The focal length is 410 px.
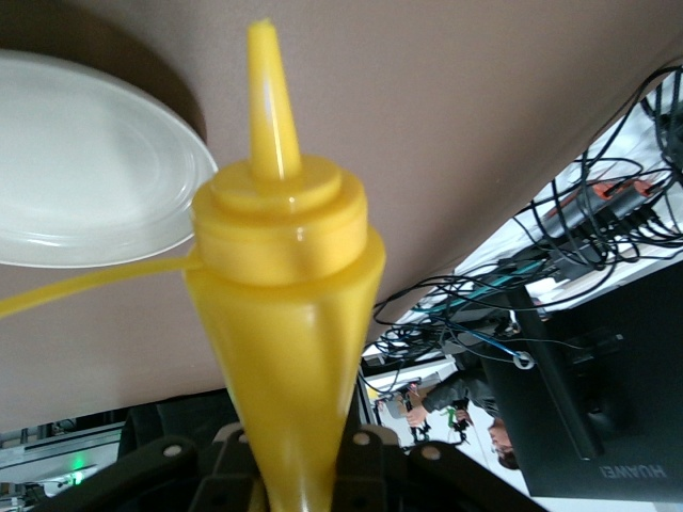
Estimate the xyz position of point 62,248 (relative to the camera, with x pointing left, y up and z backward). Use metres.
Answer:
(0.227, 0.008, -0.329)

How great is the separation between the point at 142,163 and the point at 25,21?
0.342ft

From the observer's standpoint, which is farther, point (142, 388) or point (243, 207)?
point (142, 388)

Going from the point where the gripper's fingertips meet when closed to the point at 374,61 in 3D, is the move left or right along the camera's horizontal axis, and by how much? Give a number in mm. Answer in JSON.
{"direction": "right", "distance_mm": 30}

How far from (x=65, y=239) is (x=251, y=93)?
12.79 inches

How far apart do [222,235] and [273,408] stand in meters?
0.041

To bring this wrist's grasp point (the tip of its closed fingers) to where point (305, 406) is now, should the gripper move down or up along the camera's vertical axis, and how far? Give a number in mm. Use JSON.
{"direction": "up", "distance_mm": 27}

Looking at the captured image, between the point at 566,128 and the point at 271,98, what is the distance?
404 millimetres

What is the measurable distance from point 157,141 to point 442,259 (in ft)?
1.509

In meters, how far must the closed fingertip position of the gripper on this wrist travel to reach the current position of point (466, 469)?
0.074

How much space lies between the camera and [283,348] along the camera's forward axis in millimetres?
82

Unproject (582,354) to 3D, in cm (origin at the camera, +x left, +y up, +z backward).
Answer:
(-44.6, -18.2, -76.7)

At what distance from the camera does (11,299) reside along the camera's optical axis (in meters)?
0.371

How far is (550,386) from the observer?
30.68 inches

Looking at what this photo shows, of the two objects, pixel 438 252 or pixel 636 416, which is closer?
pixel 438 252

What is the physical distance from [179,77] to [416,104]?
0.169m

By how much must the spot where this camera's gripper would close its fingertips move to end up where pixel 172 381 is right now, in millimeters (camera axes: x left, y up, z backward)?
(351, -201, -703)

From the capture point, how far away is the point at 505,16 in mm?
263

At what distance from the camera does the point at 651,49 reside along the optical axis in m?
0.327

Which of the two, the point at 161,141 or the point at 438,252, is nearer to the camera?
the point at 161,141

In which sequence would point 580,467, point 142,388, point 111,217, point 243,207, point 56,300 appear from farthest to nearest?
point 142,388 → point 580,467 → point 56,300 → point 111,217 → point 243,207

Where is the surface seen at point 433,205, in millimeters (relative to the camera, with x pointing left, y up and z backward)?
(-101, 59, -465)

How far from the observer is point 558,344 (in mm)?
800

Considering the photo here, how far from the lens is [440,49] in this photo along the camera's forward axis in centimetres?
27.2

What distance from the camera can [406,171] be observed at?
1.283 ft

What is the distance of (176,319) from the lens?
1.853 feet

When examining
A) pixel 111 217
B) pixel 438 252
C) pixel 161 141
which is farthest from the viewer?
pixel 438 252
